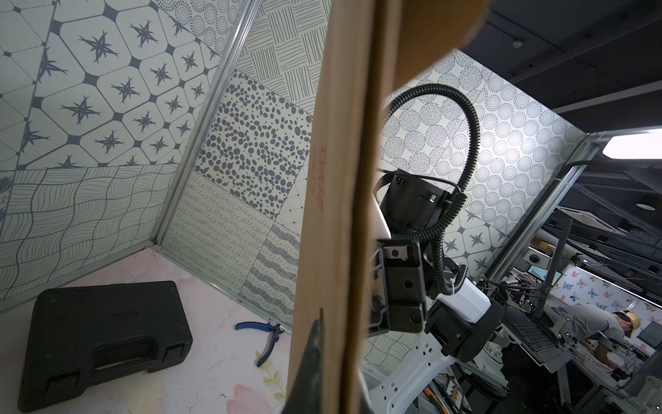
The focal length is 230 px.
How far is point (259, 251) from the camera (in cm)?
80.9
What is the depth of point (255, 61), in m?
0.71
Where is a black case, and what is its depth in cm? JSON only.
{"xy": [111, 331], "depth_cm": 43.7}
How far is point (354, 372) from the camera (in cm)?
6.2
